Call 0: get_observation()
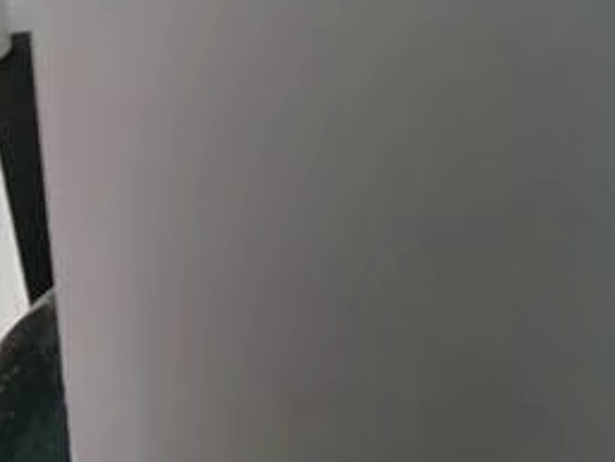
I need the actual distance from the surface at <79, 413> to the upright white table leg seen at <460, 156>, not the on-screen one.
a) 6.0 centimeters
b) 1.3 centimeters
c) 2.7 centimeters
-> c) 2.7 centimeters
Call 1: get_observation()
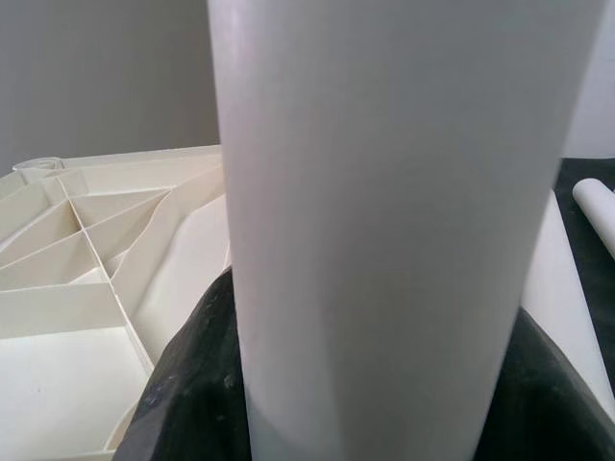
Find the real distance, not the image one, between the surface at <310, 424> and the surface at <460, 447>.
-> 2.4 centimeters.
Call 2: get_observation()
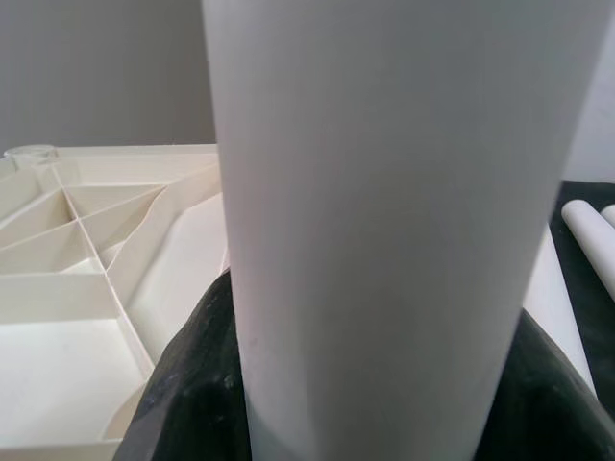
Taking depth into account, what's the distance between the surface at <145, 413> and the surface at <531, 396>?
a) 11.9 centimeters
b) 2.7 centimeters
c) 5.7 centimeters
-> c) 5.7 centimeters
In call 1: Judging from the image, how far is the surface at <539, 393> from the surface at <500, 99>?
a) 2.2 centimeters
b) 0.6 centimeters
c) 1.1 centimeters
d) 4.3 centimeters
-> d) 4.3 centimeters
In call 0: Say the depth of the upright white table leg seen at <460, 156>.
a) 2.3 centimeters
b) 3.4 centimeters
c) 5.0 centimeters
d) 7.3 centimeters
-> c) 5.0 centimeters
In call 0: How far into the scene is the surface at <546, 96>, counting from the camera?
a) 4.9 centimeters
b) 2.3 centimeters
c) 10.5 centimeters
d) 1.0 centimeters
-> a) 4.9 centimeters
